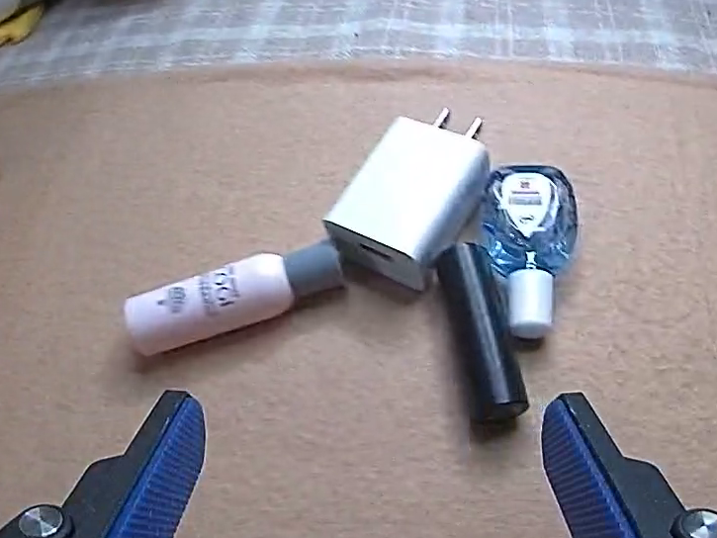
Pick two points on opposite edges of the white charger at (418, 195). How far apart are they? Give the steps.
Real size ≈ 4.0 cm
Edges: (367, 159), (467, 230)
Size in the image = √((467 - 367)² + (230 - 159)²) = 123 px
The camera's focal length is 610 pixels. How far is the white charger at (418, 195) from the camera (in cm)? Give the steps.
Distance = focal length × real size / size in the image = 610 × 4.0 / 123 = 19.8 cm
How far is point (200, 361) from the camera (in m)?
0.196
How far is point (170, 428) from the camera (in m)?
0.100
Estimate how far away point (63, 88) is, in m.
0.302
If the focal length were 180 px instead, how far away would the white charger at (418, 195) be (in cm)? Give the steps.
Distance = focal length × real size / size in the image = 180 × 4.0 / 123 = 5.9 cm
